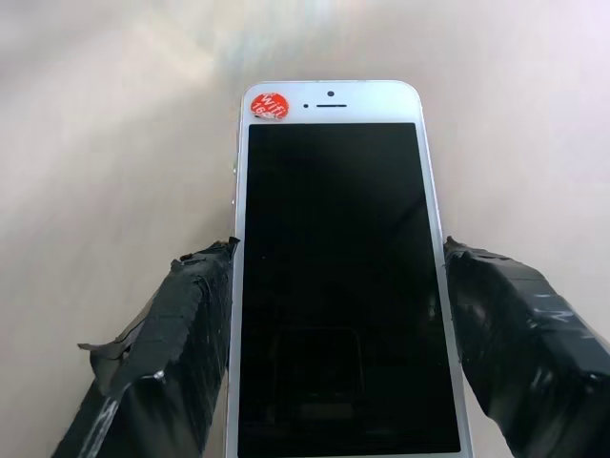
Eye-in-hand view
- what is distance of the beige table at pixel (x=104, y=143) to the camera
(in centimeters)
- It's roughly 13.6 centimeters from the lens.
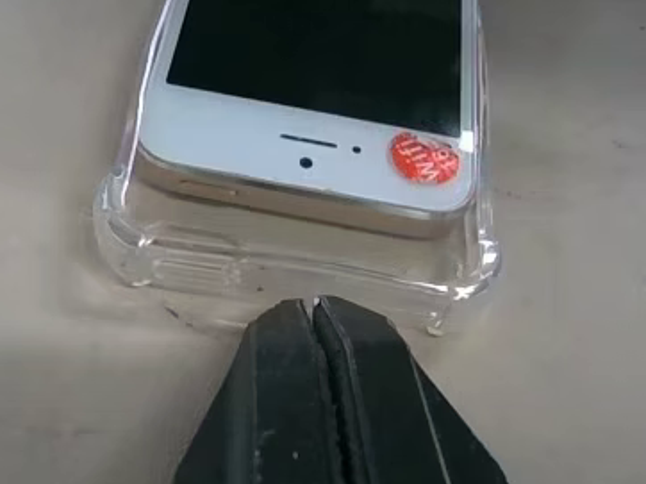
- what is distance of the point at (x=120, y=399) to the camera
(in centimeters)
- It's roughly 9.6 centimeters from the lens.
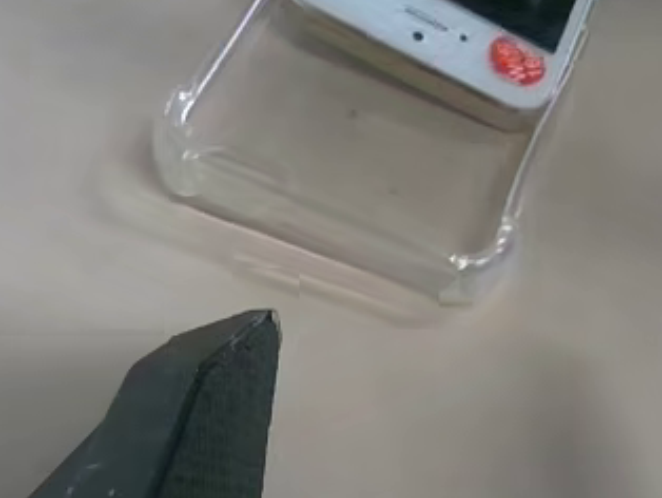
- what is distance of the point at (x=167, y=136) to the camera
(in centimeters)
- It's roughly 13.4 centimeters from the lens.
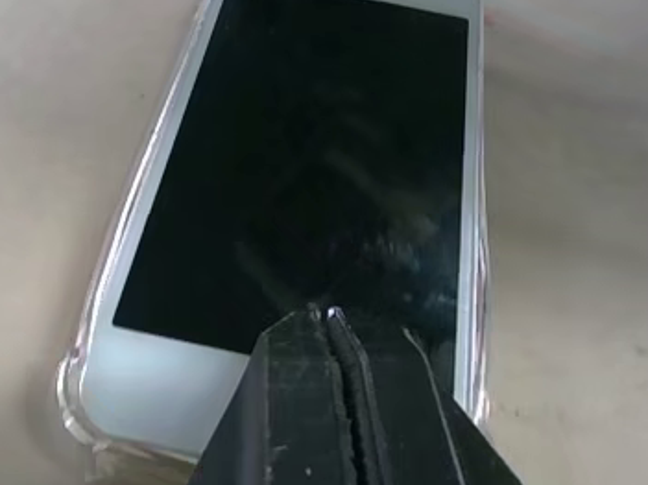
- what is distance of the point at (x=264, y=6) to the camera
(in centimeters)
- It's roughly 14.7 centimeters from the lens.
